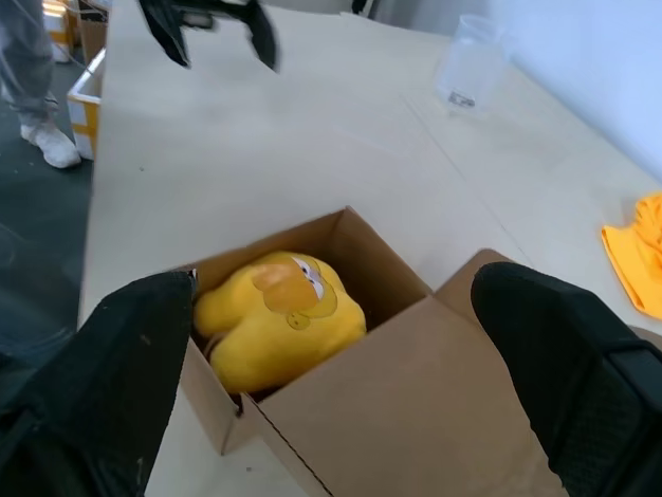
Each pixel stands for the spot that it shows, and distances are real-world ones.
- what is distance between the spot at pixel column 521, row 247 and the spot at pixel column 477, row 196
Tell me briefly.
- Estimated: 8.3 centimeters.
- Which is at less depth: the spot at pixel column 603, row 391 or the spot at pixel column 162, row 26? Answer in a sentence.
- The spot at pixel column 603, row 391 is nearer the lens.
- Is the spot at pixel column 603, row 112 nearer the camera than the spot at pixel column 477, row 196, or is it the reverse? Answer in a sentence.
- The spot at pixel column 477, row 196 is closer.
- If I'm looking through this camera, how far away is the spot at pixel column 573, row 212? Tell me briefly.
- About 52.3 centimeters.
